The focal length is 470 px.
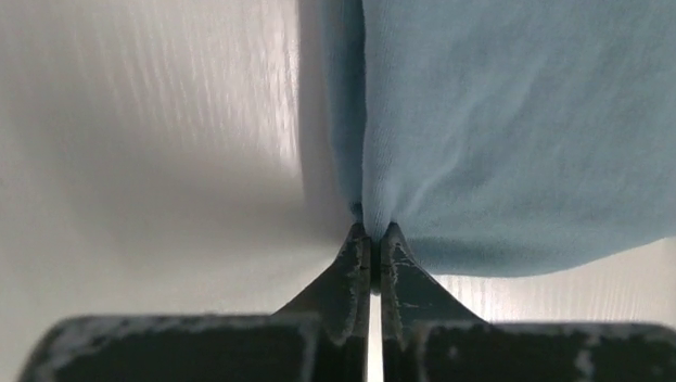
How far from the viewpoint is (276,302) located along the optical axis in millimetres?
148

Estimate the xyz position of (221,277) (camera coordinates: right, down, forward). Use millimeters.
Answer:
(-33, 25, 138)

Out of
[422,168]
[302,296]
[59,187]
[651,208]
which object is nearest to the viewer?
[302,296]

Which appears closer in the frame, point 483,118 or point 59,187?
point 59,187

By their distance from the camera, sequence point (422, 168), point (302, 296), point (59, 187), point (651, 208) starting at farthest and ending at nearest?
point (651, 208), point (422, 168), point (59, 187), point (302, 296)

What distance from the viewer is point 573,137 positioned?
17.1 centimetres

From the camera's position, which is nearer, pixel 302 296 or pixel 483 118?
pixel 302 296

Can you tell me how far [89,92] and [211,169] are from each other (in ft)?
0.107

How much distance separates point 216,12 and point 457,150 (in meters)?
0.083

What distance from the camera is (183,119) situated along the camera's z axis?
12.0cm

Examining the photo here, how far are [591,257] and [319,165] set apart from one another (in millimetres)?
145

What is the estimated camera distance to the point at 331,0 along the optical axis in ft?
0.405

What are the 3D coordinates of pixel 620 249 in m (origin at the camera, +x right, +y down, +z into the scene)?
(0.136, 0.028, 0.213)

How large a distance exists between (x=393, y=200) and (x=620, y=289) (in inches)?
6.44

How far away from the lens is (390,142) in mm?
139

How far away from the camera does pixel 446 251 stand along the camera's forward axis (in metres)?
0.164

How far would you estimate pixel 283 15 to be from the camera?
12.2 cm

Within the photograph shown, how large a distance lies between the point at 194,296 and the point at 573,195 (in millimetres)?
145

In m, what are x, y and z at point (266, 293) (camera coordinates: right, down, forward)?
(-0.021, 0.031, 0.145)

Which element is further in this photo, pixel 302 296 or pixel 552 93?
pixel 552 93

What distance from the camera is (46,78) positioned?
106 mm

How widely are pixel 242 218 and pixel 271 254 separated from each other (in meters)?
0.015

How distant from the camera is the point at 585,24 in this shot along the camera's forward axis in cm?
15.7
